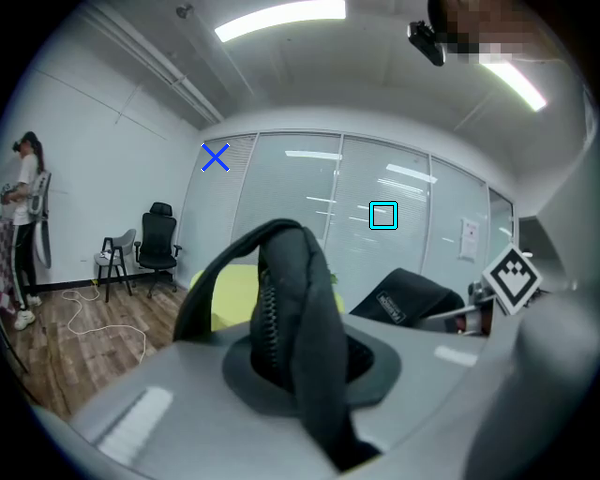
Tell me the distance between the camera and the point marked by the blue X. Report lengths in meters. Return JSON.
{"result_m": 1.76}
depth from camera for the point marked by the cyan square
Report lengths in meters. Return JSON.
{"result_m": 1.34}
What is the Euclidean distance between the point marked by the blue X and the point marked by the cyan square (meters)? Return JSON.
{"result_m": 2.41}
